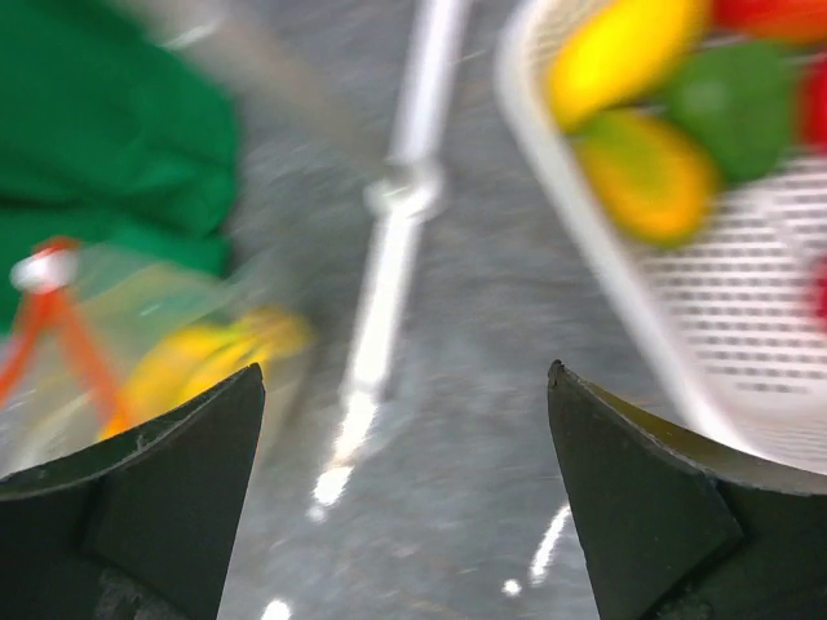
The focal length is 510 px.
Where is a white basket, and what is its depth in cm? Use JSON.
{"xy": [721, 323], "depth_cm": 35.6}
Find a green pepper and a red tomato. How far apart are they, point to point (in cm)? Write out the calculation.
Green pepper: at (730, 96), depth ~ 30.7 cm
Red tomato: at (796, 22), depth ~ 31.7 cm
Offset in the image plane ~ 6.9 cm
Depth offset = 31.7 - 30.7 = 1.0 cm
Distance = sqrt(offset in the image plane**2 + depth offset**2) = sqrt(6.9**2 + 1.0**2) = 7.0 cm
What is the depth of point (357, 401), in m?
0.444
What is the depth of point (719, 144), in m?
0.314
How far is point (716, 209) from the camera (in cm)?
36.2
